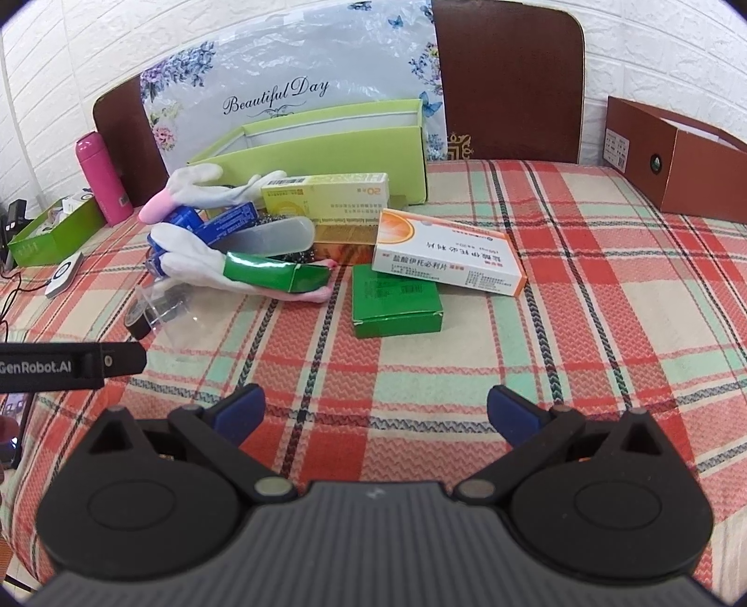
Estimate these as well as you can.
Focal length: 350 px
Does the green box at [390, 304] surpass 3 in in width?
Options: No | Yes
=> No
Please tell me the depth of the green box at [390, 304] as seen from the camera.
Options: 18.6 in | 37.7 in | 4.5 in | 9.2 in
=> 9.2 in
